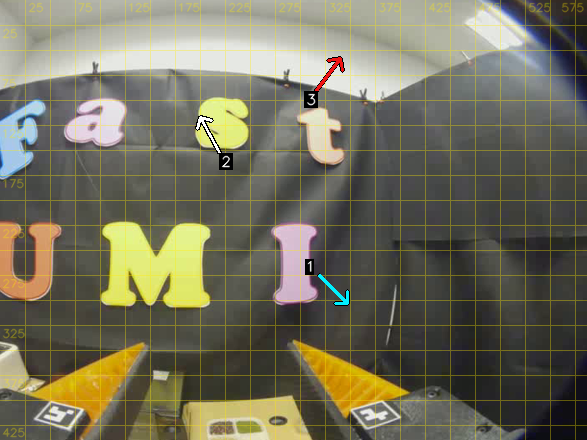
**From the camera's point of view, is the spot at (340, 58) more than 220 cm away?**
No.

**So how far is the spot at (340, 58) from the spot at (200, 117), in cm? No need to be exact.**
About 87 cm.

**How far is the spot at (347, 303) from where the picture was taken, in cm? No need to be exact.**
About 94 cm.

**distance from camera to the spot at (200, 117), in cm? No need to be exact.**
About 88 cm.

